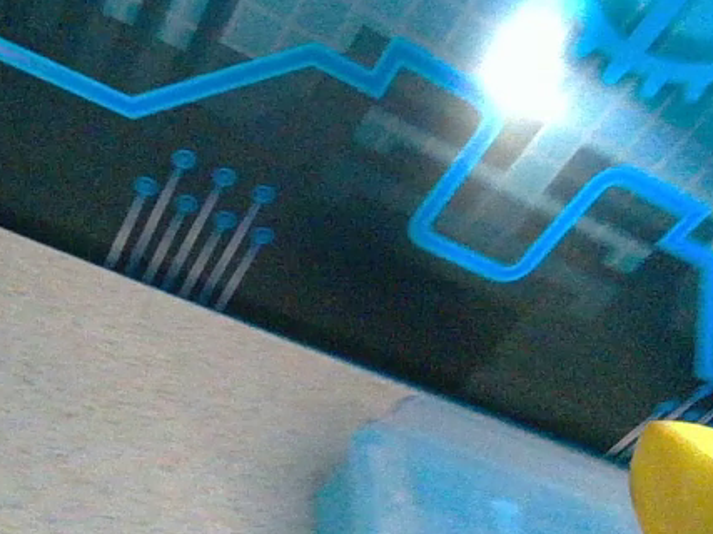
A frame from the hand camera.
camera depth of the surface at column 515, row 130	0.539 meters
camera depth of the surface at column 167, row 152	0.522 meters
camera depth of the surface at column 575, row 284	0.645 meters
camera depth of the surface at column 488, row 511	0.428 meters
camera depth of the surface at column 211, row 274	0.600 meters
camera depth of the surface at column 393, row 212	0.578 meters
